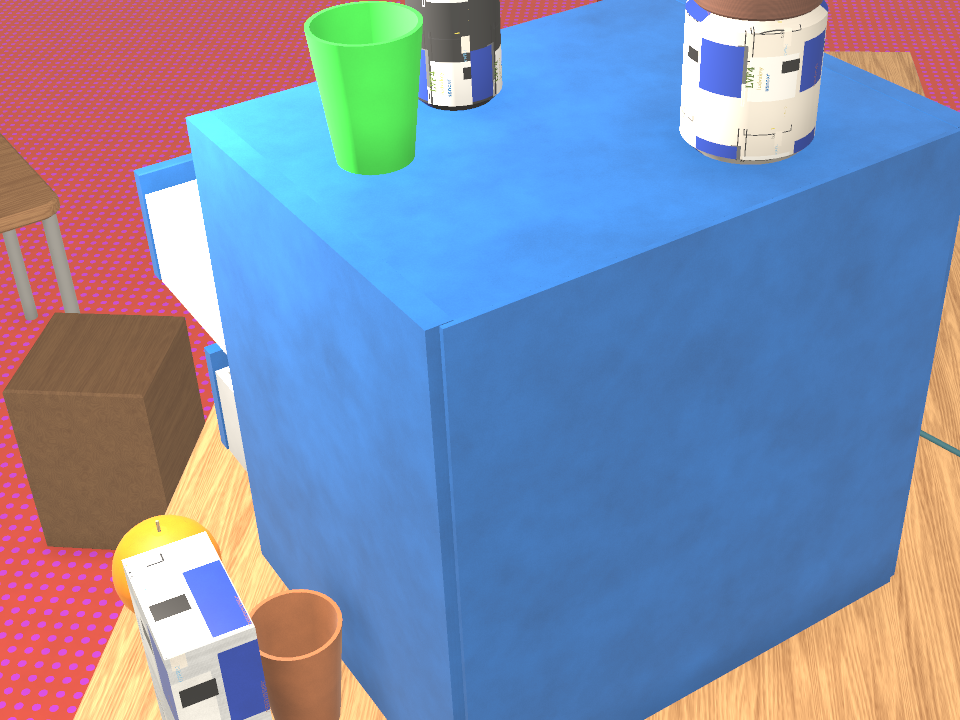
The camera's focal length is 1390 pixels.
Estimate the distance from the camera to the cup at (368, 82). Depth: 31.2 inches.
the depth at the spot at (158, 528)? That's 41.1 inches.
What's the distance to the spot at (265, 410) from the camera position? Around 38.7 inches.
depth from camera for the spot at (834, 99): Its depth is about 35.3 inches.
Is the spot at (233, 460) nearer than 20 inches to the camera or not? no
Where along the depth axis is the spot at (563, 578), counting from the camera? I'd estimate 33.4 inches.
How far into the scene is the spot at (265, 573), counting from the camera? 43.9 inches or so.
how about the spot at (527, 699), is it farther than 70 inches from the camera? no
